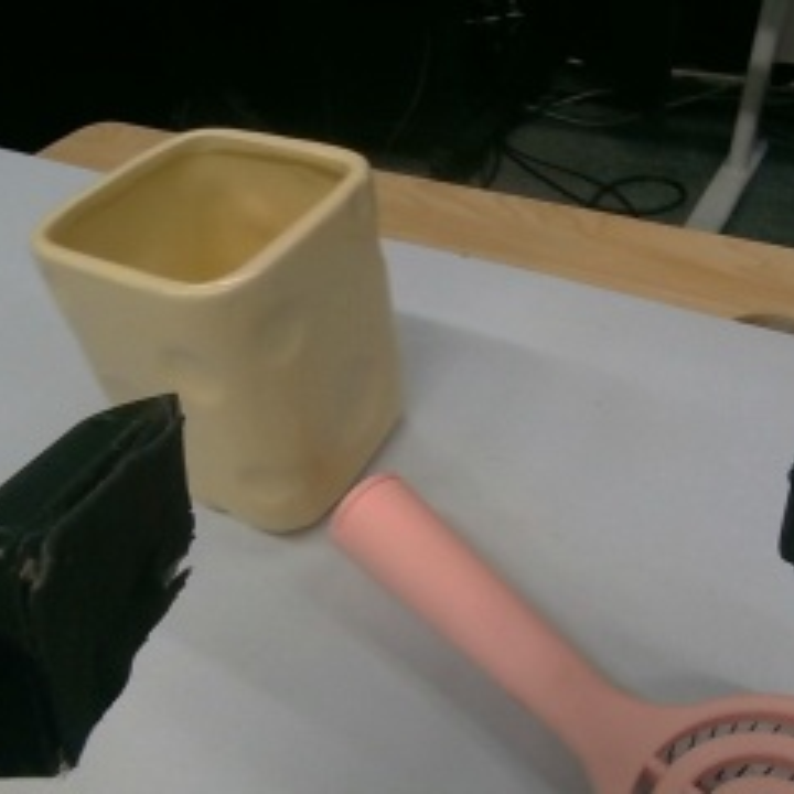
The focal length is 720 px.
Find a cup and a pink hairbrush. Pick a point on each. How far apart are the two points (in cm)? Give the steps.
Cup: pixel (210, 259), depth ≈ 26.7 cm
Pink hairbrush: pixel (752, 742), depth ≈ 16.6 cm
Gap in the image plane ≈ 20.3 cm
Depth gap = 26.7 - 16.6 = 10.1 cm
Distance = √(gap in the image plane² + depth gap²) = √(20.3² + 10.1²) = 22.7 cm
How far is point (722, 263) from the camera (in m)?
0.378
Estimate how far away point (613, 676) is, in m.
0.211
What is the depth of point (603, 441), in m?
0.274
